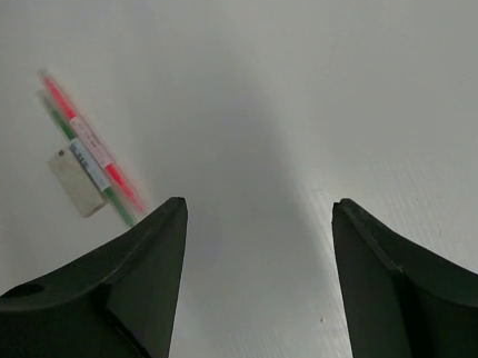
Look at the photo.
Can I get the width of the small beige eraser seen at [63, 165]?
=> 0.8 inches.
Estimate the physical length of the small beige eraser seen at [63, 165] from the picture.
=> 2.2 inches.
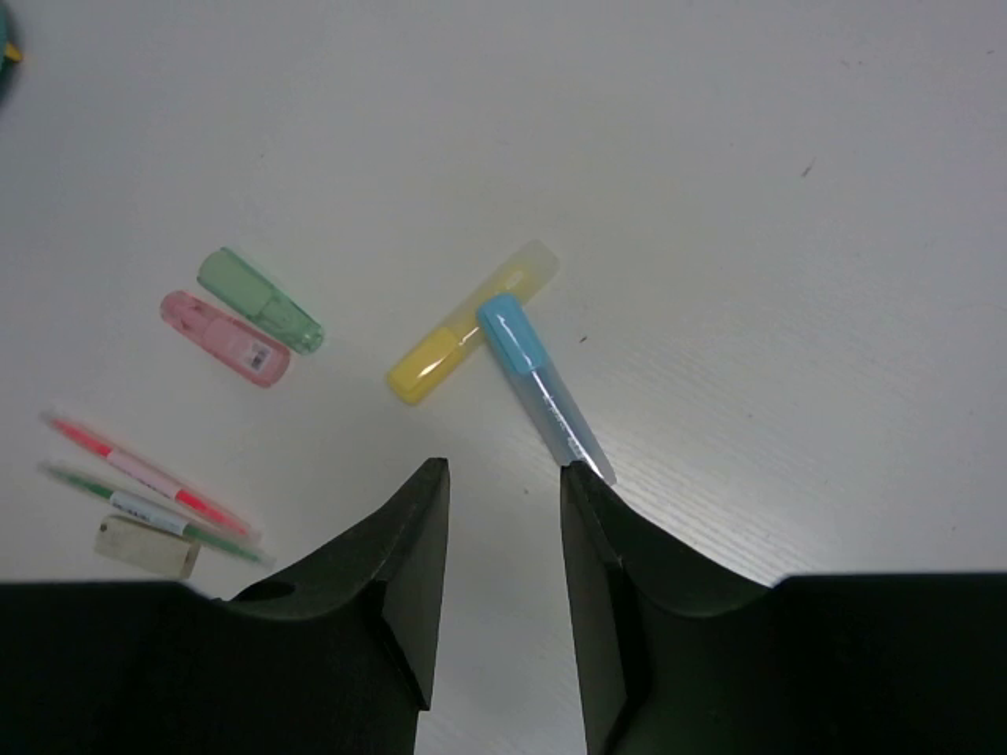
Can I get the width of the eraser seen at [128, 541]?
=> 0.8 inches.
